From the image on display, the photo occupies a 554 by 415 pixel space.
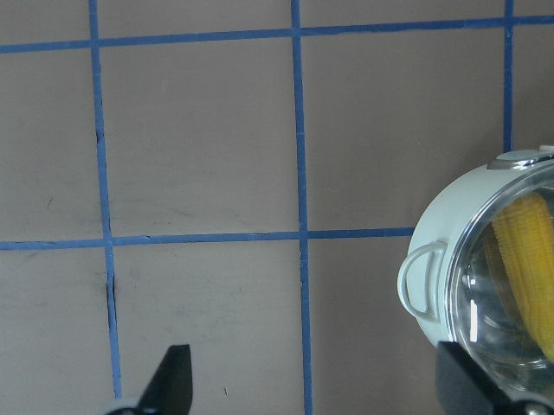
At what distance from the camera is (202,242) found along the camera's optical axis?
48.8cm

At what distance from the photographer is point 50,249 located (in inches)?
19.55

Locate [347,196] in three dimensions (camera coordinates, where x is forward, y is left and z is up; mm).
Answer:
(477, -80, 12)

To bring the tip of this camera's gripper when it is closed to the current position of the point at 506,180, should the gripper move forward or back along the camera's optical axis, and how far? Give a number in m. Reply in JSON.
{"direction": "forward", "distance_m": 0.190}

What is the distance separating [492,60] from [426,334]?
0.321 metres

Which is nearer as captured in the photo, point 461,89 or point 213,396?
point 461,89

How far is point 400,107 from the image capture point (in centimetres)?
46.7

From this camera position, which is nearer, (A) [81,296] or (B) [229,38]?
(B) [229,38]

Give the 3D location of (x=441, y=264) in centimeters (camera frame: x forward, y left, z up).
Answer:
(35.6, -14.3, -5.1)

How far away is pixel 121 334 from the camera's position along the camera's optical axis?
1.643 feet

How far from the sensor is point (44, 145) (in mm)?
487

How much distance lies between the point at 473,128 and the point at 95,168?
0.452 m

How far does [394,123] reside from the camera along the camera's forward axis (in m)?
0.469

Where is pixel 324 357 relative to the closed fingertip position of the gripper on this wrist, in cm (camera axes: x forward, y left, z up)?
(33.1, -4.1, -12.7)

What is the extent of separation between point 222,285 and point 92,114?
0.261 metres

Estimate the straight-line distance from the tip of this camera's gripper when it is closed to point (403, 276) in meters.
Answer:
0.221

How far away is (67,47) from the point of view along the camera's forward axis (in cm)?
47.7

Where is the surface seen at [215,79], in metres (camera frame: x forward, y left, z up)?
(0.473, 0.078, 0.151)

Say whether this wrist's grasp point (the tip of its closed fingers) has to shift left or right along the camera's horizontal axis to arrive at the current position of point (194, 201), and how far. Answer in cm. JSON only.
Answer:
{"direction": "left", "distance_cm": 11.7}

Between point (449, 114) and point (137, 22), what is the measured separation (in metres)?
0.382

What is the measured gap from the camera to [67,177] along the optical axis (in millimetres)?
489

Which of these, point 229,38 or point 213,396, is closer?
point 229,38

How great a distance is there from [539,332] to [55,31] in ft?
2.064

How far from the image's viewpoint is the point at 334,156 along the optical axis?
474 millimetres

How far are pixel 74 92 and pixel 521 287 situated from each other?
21.27 inches
